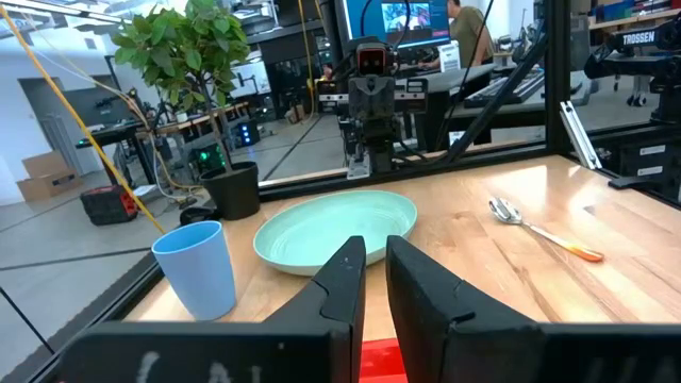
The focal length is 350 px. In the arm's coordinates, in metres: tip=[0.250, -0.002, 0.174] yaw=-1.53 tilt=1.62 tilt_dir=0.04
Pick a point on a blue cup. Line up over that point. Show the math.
Blue cup: pixel (189, 250)
Where the gripper would land: below the image
Offset right in the image ≈ -0.194 m
Offset up in the image ≈ 0.230 m
Image right, in the arm's axes = (cos(yaw), sin(yaw)) = (cos(-1.53), sin(-1.53)) = (0.041, -0.999)
Image up, in the arm's axes = (-sin(yaw), cos(yaw)) = (0.999, 0.041)
Move = offset right × image right + offset up × image up = -0.194 × (0.041, -0.999) + 0.230 × (0.999, 0.041) = (0.222, 0.203) m
New position = tip + move = (0.250, -0.002) + (0.222, 0.203) = (0.472, 0.201) m
Length of the move = √(0.222² + 0.203²) = 0.301 m
Already lined up (within 0.02 m)? 0.301 ≥ 0.02, so no
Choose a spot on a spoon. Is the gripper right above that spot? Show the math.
Spoon: pixel (507, 213)
Where the gripper would land: below the image
Offset right in the image ≈ 0.191 m
Offset up in the image ≈ 0.362 m
Image right, in the arm's axes = (cos(yaw), sin(yaw)) = (cos(-1.53), sin(-1.53)) = (0.041, -0.999)
Image up, in the arm's axes = (-sin(yaw), cos(yaw)) = (0.999, 0.041)
Move = offset right × image right + offset up × image up = 0.191 × (0.041, -0.999) + 0.362 × (0.999, 0.041) = (0.369, -0.176) m
New position = tip + move = (0.250, -0.002) + (0.369, -0.176) = (0.619, -0.178) m
Length of the move = √(0.369² + (-0.176)²) = 0.409 m
Lined up (within 0.02 m)? 0.409 ≥ 0.02, so no
